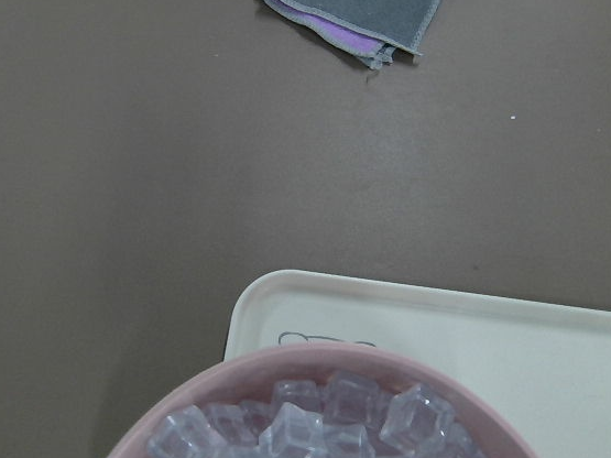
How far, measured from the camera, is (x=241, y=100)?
0.375 metres

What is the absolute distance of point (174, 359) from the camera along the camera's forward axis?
1.000 feet

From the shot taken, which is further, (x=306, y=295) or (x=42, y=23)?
(x=42, y=23)

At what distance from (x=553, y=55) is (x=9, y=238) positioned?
1.373ft

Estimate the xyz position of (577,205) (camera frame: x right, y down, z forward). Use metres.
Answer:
(0.187, -0.016, 0.355)

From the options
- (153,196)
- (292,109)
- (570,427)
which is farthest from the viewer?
(292,109)

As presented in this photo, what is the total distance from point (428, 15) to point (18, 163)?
12.83 inches

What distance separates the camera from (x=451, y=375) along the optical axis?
307mm

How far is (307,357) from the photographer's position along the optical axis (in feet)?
0.723

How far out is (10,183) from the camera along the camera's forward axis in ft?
1.122

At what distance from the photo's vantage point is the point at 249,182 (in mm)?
351

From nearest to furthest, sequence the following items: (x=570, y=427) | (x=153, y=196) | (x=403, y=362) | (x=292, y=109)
(x=403, y=362) < (x=570, y=427) < (x=153, y=196) < (x=292, y=109)

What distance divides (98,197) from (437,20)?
294 millimetres

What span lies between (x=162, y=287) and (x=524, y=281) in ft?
0.763

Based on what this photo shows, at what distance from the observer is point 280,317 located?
314 millimetres

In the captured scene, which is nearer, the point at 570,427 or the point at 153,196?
the point at 570,427

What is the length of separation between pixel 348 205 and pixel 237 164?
0.083 metres

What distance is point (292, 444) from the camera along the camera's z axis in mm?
212

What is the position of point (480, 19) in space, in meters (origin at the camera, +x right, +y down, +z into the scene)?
(0.140, -0.168, 0.413)

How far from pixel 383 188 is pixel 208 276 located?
133 mm

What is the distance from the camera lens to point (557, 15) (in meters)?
0.418

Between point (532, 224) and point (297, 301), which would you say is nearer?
point (297, 301)

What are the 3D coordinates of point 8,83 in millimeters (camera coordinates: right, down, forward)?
(-220, -108, 371)
